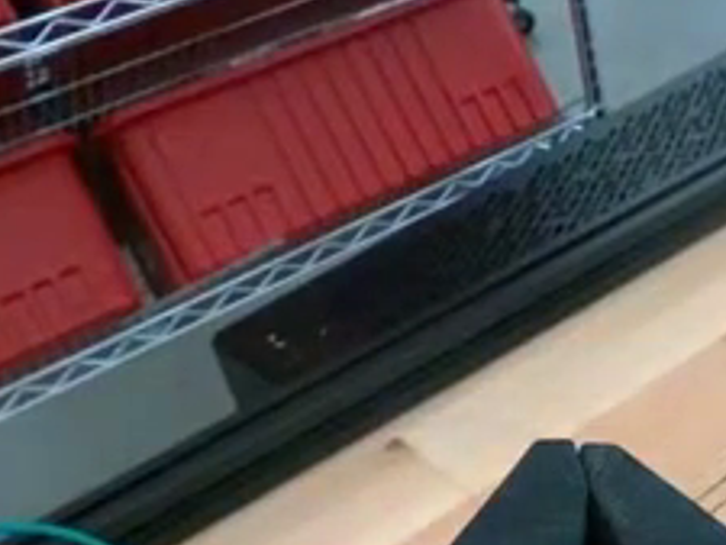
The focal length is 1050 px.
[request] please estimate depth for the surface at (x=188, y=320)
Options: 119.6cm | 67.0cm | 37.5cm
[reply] 119.6cm
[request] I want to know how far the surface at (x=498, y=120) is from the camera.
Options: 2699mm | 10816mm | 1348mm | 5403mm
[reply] 1348mm
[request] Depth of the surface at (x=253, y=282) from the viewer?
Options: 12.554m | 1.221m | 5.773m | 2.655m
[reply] 1.221m
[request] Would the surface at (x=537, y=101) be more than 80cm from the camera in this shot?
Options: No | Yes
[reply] Yes
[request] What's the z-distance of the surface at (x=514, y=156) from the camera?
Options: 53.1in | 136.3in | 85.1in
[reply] 53.1in
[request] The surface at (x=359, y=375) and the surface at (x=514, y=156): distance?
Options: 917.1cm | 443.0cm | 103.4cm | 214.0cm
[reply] 103.4cm
